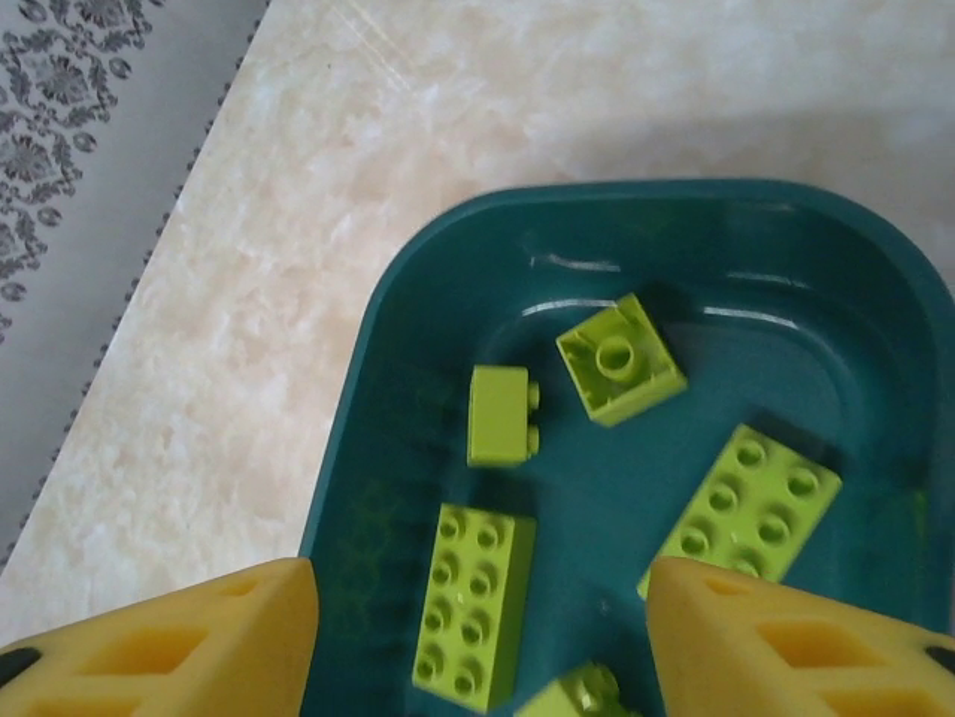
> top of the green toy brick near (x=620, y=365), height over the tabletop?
2.7cm
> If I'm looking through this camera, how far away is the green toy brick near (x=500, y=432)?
20.2cm
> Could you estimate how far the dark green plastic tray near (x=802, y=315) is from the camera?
18.3cm
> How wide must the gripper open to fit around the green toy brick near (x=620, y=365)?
3.2cm
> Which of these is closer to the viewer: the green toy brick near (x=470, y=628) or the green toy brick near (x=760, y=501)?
the green toy brick near (x=760, y=501)
